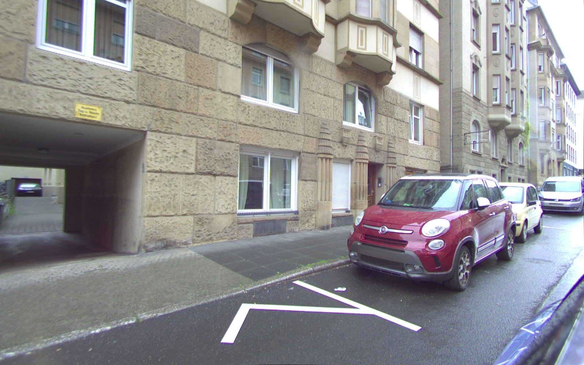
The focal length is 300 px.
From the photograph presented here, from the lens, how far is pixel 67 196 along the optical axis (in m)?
12.5

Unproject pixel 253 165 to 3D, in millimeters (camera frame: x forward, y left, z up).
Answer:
(11893, 1356, 510)

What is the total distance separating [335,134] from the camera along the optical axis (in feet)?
31.0

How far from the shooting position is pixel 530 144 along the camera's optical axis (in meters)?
26.4

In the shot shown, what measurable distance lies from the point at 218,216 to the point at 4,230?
11.5 meters

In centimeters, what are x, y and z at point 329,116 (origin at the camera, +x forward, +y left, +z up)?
(933, -130, 186)

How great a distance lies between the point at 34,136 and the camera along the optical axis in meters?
6.99

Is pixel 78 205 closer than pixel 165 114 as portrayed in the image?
No

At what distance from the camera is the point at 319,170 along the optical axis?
8.90 metres

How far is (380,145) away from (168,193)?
7.72 m

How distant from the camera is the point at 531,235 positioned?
27.5 ft

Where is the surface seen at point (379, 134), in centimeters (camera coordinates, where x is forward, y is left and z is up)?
(1087, -329, 155)

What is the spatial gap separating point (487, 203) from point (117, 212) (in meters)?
7.88

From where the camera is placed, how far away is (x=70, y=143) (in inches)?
319

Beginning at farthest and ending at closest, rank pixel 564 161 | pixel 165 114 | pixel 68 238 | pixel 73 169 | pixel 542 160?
pixel 564 161
pixel 542 160
pixel 73 169
pixel 68 238
pixel 165 114

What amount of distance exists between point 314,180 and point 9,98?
6676 mm

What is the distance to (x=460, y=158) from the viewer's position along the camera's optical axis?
54.5 feet

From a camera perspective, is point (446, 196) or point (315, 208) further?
point (315, 208)

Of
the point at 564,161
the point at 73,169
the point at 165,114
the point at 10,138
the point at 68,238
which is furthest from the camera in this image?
the point at 564,161

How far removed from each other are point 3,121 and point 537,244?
11634 millimetres

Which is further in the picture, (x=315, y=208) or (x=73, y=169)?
(x=73, y=169)

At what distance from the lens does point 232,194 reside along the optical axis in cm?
707

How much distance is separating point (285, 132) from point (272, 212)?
2080 mm
